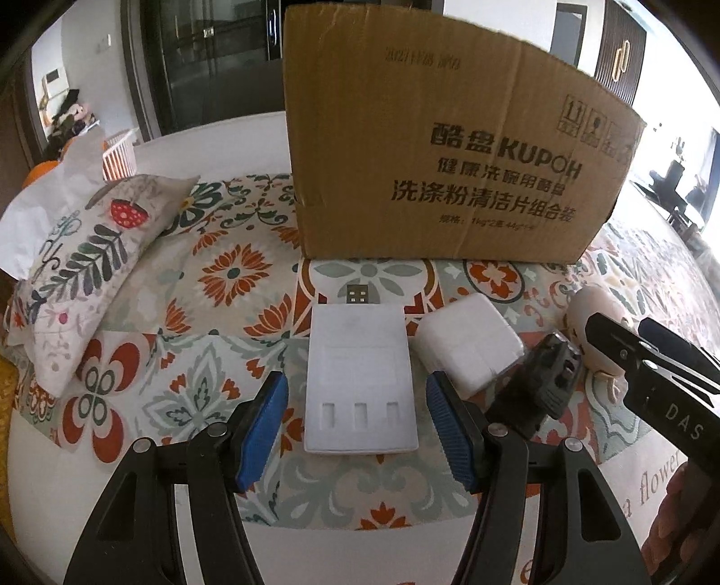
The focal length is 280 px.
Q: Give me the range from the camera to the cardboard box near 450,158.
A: 11.7 cm
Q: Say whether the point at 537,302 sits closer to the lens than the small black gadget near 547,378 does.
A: no
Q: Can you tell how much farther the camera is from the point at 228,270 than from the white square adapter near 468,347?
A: 6.0 cm
